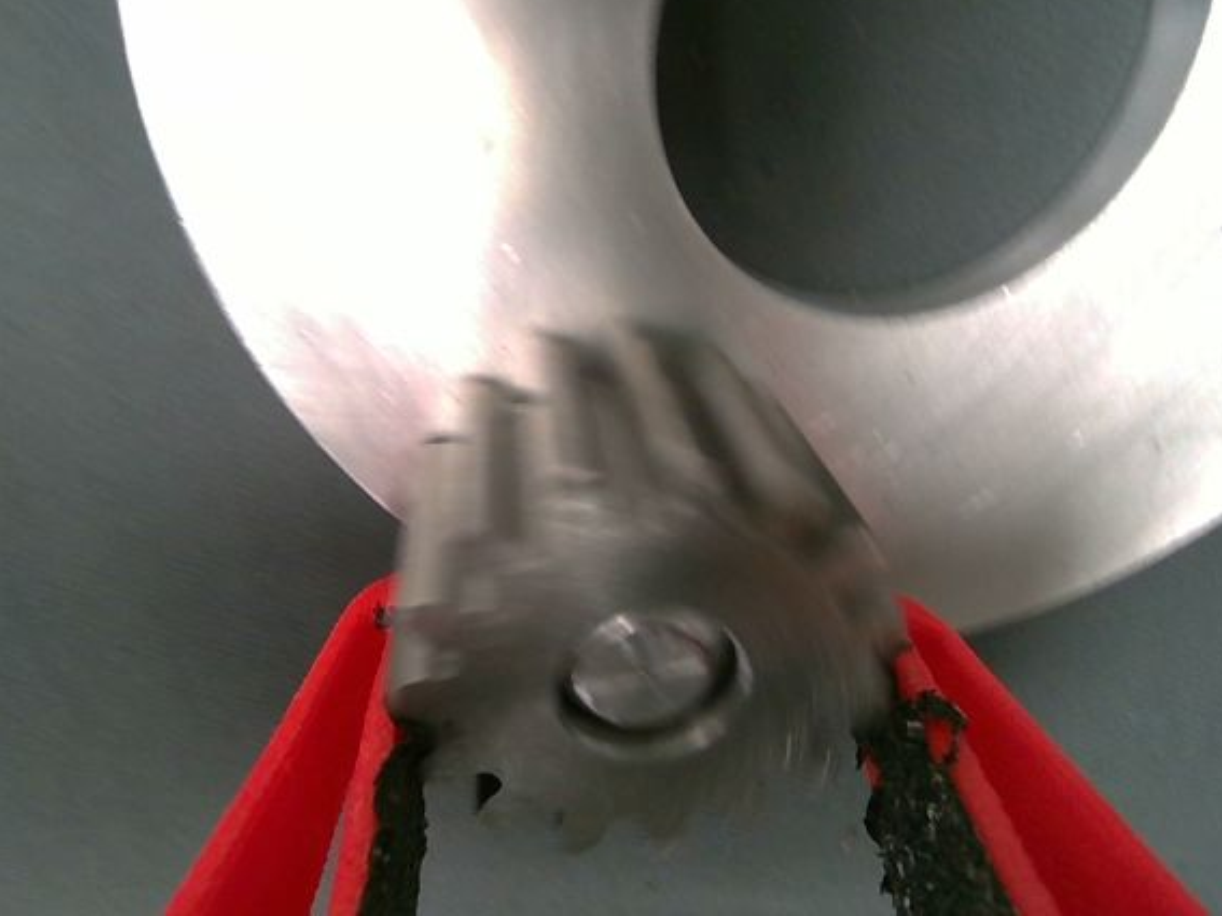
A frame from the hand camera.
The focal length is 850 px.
[request] If the robot picked up the smaller gear, which horizontal direction would it need to carry it to reach the round silver plate @ column 395, row 76?
[reply] Left
[request] Estimate the width of the smaller gear: is it above 20 mm? True or false?
[reply] True
[request] Which direction on screen, down or up, brings the round silver plate @ column 395, row 76 to the smaller gear?
[reply] Down
